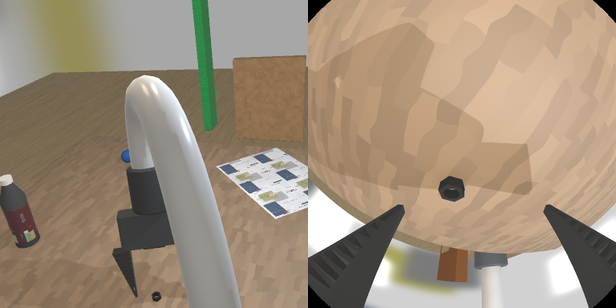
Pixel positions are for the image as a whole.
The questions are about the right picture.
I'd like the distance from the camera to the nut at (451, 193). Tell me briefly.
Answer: It's roughly 3.5 in from the lens.
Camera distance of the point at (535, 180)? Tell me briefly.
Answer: That's 3.3 in.
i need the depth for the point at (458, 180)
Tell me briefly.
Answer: It's about 3.3 in away.
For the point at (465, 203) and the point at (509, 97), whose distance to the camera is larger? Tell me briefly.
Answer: The point at (465, 203) is farther.
